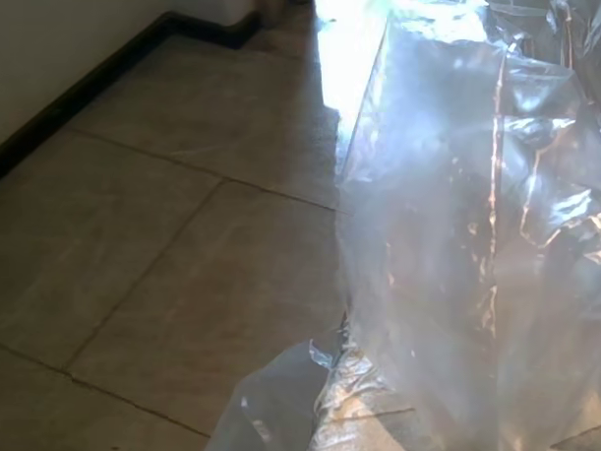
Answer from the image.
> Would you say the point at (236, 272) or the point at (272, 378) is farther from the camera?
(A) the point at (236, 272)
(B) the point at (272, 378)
(A) the point at (236, 272)
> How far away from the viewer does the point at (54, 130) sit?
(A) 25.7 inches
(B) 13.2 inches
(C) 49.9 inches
(C) 49.9 inches
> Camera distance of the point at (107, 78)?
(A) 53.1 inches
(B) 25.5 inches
(A) 53.1 inches
